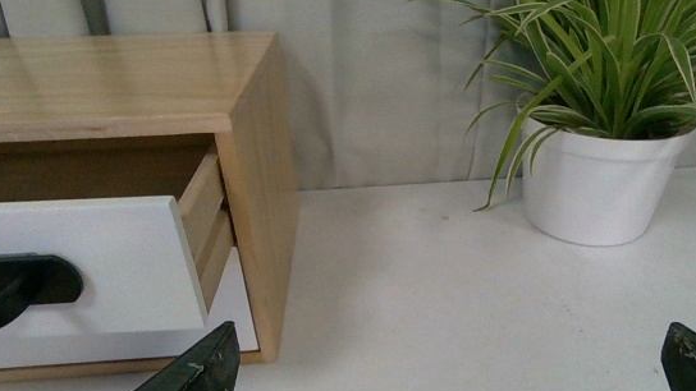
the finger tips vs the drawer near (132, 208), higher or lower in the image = lower
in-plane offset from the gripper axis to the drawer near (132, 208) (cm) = 13 to the left; 4 down
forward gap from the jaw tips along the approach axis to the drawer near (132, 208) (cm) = 13
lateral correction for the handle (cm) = 18 to the left
